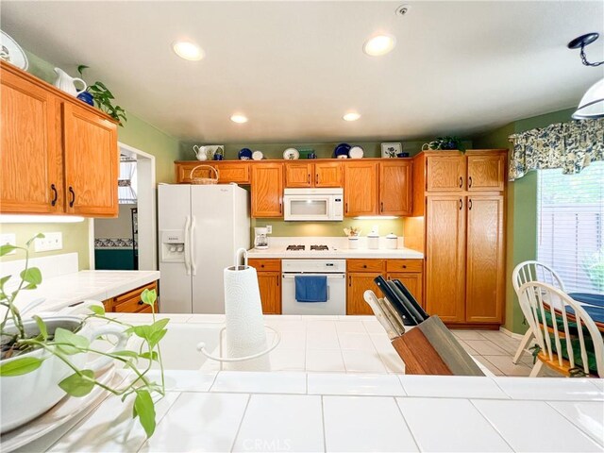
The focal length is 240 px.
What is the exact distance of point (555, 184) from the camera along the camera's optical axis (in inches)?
98.0

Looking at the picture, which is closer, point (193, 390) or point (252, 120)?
point (193, 390)

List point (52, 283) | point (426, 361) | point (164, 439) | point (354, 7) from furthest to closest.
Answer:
point (52, 283)
point (354, 7)
point (426, 361)
point (164, 439)

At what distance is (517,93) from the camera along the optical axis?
2.10 meters

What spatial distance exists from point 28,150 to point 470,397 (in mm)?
2069

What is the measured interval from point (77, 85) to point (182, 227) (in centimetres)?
147

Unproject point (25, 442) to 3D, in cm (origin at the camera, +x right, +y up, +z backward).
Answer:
(-40, -32, -36)

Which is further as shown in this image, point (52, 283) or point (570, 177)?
point (570, 177)

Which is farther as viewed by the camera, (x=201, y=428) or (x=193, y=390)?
(x=193, y=390)

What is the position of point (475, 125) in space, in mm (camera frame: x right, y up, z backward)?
(1978, 1159, -2773)

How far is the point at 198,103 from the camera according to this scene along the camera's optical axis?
2229mm

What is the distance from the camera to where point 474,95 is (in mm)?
2127

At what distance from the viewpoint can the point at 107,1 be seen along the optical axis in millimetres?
1204

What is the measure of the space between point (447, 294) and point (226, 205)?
9.01 ft

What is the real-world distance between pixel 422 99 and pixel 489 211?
5.14ft

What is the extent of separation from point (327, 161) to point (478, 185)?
69.8 inches

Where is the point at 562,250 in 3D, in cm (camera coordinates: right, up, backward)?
(265, -24, -246)

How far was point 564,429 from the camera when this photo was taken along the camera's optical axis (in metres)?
0.42

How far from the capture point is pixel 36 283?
16.5 inches

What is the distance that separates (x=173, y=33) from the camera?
1398 mm

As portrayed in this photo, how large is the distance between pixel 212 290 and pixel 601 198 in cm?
391

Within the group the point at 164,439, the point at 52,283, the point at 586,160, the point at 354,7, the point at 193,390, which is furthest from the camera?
the point at 586,160

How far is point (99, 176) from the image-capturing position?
169cm
